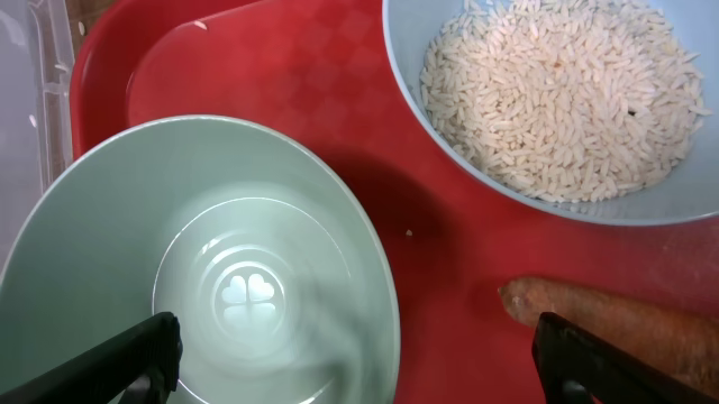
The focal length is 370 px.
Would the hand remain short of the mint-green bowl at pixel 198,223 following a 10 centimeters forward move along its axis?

No.

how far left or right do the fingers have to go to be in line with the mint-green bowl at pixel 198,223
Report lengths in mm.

63 millimeters left, approximately.

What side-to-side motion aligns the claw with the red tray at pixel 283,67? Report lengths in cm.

Just about 3.2 centimeters left.

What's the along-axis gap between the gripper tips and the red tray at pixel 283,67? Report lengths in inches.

About 3.7 inches.

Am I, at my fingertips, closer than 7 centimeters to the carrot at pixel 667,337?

No.

